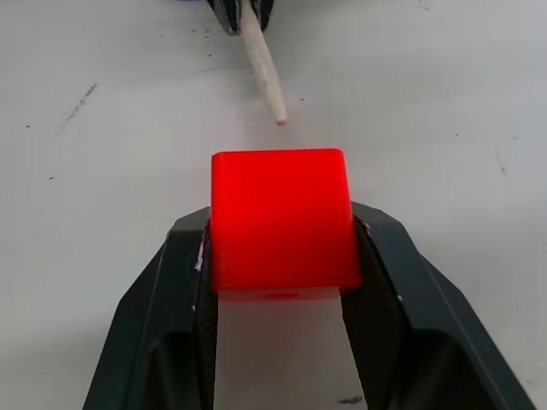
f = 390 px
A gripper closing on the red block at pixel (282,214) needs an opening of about 2.8 cm.
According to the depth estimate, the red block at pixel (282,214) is 7.6 cm from the camera.
